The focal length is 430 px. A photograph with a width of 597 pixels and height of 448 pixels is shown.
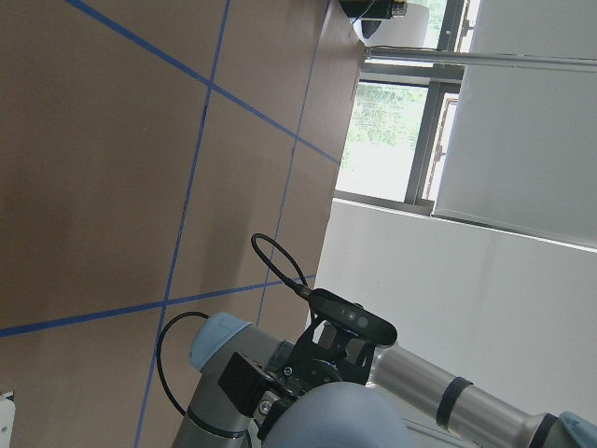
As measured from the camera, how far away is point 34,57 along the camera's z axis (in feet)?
1.553

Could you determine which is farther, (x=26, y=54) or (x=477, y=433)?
(x=477, y=433)

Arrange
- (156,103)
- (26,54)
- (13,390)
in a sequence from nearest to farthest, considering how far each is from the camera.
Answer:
(26,54), (13,390), (156,103)

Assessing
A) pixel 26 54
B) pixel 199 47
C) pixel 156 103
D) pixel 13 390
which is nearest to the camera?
pixel 26 54

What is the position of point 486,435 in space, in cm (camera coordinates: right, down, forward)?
(23.3, 26.0, 53.5)

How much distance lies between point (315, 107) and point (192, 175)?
1.555ft

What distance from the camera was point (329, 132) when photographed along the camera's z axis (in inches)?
47.90

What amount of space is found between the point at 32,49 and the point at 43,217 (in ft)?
0.632

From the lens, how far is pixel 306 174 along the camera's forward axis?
1.141 m

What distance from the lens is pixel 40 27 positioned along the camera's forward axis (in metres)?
0.471

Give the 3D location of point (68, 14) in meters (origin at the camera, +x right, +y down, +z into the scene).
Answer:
(-0.263, -0.242, 0.493)

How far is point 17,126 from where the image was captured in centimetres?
47.2

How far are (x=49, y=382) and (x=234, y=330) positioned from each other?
271mm

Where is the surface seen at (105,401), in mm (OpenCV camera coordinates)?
(-303, 277, 680)

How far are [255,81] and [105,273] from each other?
0.462 m

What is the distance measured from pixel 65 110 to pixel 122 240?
0.202 metres

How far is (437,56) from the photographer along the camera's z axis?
4.754ft

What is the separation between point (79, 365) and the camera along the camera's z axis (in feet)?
2.029

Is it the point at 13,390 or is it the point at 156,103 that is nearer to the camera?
the point at 13,390

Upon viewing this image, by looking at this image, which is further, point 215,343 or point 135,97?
point 135,97

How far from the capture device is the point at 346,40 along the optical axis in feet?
3.884

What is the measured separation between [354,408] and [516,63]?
1.412 metres

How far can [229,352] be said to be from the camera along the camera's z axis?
1.694 ft
